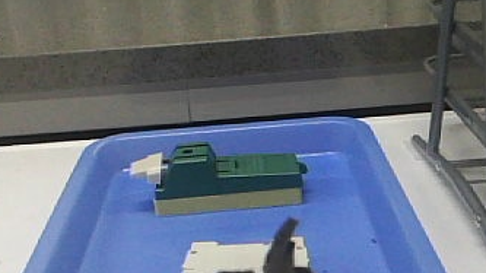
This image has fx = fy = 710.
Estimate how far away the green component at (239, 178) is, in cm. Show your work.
True size ~ 11.1 cm
Edge pixels: (162, 178), (301, 178)
Size in pixels = 301 - 162 = 139 px
Depth = focal length * true size / size in pixels = 710 * 11.1 / 139 = 56.7 cm
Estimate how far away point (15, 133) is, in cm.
76.1
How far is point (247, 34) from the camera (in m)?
0.742
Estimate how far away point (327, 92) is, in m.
0.759
